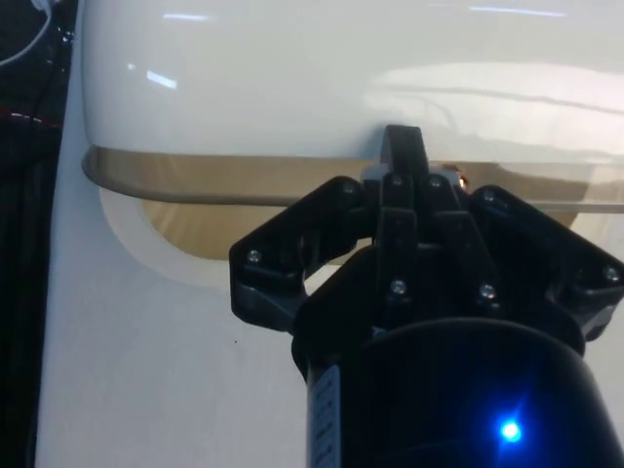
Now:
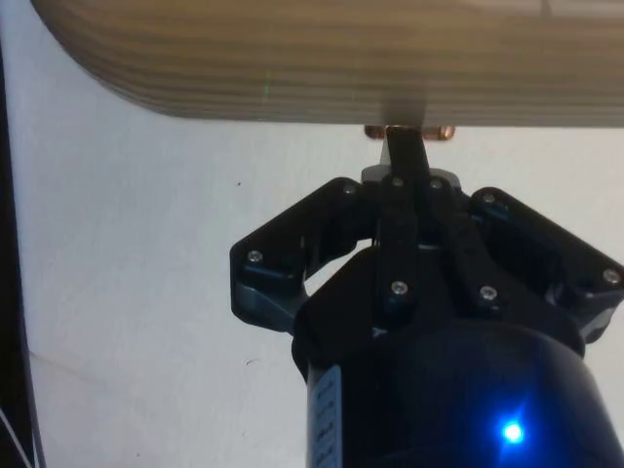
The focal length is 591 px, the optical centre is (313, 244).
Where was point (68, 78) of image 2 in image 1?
[105, 259]
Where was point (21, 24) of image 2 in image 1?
[73, 219]
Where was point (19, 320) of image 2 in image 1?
out of view
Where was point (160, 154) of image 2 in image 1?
[172, 318]
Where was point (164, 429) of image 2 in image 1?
out of view
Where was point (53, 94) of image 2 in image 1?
[90, 271]
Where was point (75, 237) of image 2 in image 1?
[91, 392]
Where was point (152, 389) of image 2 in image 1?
out of view
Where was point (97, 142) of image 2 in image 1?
[122, 309]
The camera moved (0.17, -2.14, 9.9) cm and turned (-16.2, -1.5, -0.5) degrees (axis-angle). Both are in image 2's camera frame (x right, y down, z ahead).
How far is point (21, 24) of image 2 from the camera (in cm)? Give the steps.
In image 1: (73, 219)
Lens distortion: small
Without the rotation = (73, 219) rotated by (16.2, 1.5, 0.5) degrees = (79, 44)
Shift in x = 79 − 21 = 58 px
Pixels from centre = 79 − 313 = -234 px
Depth = (focal length × move right − pixels from centre × move ahead) / shift = (591 × 0.17 − (-234) × 9.9) / 58 = (100.47 − (-2316.6)) / 58 = 2417.07 / 58 = 41.7 cm
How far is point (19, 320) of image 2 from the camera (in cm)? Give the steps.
In image 1: out of view, so can't triangulate
Estimated depth ≈ 58.3 cm
